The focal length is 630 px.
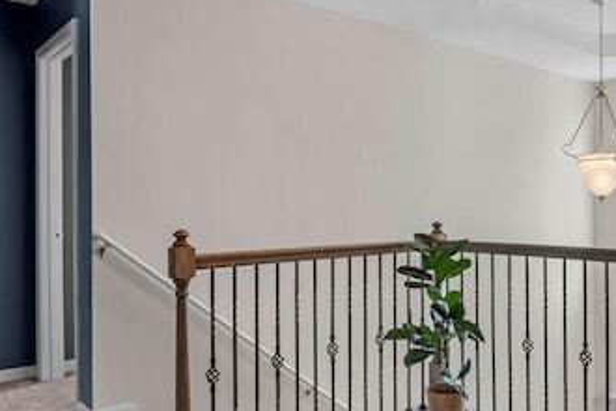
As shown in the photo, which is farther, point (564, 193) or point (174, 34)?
point (564, 193)

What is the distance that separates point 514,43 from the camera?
4.97m

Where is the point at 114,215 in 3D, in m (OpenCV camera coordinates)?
(-0.95, 0.05, 3.28)

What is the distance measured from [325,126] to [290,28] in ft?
2.11

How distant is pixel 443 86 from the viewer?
192 inches

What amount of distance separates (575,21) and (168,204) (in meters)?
3.41

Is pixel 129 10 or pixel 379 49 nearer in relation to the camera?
pixel 129 10

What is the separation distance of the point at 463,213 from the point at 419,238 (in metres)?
2.15

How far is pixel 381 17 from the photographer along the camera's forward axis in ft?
14.2

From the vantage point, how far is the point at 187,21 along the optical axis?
11.6 feet

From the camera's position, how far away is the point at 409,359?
292 cm

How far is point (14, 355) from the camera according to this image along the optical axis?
410 centimetres

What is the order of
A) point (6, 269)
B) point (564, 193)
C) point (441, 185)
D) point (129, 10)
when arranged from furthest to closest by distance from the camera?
point (564, 193), point (441, 185), point (6, 269), point (129, 10)

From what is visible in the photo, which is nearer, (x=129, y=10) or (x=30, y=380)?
(x=129, y=10)

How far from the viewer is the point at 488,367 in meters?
5.21

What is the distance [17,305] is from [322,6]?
8.76 feet

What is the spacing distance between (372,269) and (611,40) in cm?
286

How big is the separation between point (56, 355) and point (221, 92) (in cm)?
195

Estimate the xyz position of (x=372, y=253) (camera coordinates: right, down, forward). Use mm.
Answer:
(327, 237, 3094)

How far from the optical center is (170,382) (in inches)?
137

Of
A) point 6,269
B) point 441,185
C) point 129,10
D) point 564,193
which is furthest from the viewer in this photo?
point 564,193

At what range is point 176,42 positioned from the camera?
350 centimetres

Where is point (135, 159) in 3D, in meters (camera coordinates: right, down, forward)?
(-0.87, -0.23, 3.35)
